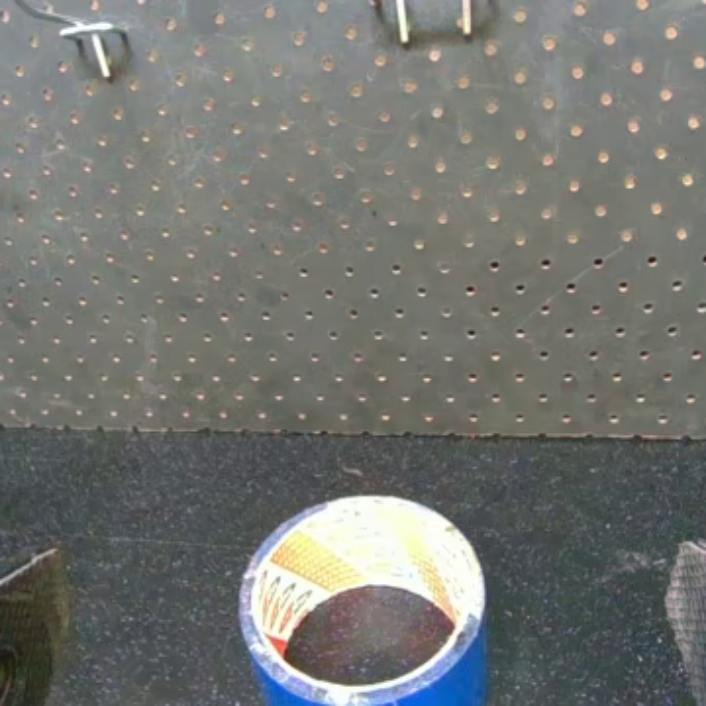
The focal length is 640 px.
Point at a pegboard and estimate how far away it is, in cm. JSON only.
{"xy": [612, 216], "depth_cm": 30.6}
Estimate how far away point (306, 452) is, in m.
0.382
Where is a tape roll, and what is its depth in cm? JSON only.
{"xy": [363, 542], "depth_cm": 27.2}
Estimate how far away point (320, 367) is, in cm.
37.5
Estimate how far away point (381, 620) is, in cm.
27.4
